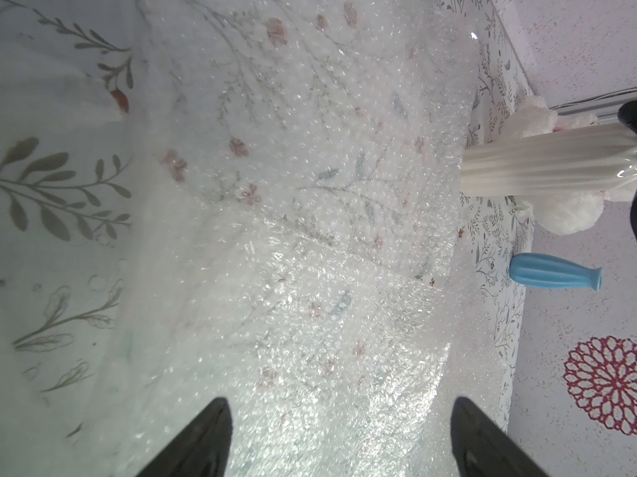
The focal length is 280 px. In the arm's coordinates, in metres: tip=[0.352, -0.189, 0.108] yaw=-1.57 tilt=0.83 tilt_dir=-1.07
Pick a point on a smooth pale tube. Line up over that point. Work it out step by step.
Smooth pale tube: pixel (586, 159)
Spot straight below the gripper: (230, 330)
Offset right in the image ≈ 0.290 m
Offset up in the image ≈ 0.111 m
Image right, in the arm's axes = (cos(yaw), sin(yaw)) = (cos(-1.57), sin(-1.57)) = (0.001, -1.000)
Image up, in the arm's axes = (-sin(yaw), cos(yaw)) = (1.000, 0.001)
Move = offset right × image right + offset up × image up = 0.290 × (0.001, -1.000) + 0.111 × (1.000, 0.001) = (0.111, -0.290) m
Target = tip + move = (0.352, -0.189) + (0.111, -0.290) = (0.463, -0.479) m
Distance to move = √(0.111² + (-0.290)²) = 0.311 m
Lined up already (within 0.02 m)? 0.311 ≥ 0.02, so no
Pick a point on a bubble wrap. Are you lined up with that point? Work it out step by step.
Bubble wrap: pixel (309, 101)
Spot straight below the gripper: (230, 330)
Offset right in the image ≈ 0.057 m
Offset up in the image ≈ 0.133 m
Image right, in the arm's axes = (cos(yaw), sin(yaw)) = (cos(-1.57), sin(-1.57)) = (0.001, -1.000)
Image up, in the arm's axes = (-sin(yaw), cos(yaw)) = (1.000, 0.001)
Move = offset right × image right + offset up × image up = 0.057 × (0.001, -1.000) + 0.133 × (1.000, 0.001) = (0.133, -0.057) m
Target = tip + move = (0.352, -0.189) + (0.133, -0.057) = (0.485, -0.246) m
Distance to move = √(0.133² + (-0.057)²) = 0.145 m
Lined up (within 0.02 m)? 0.145 ≥ 0.02, so no
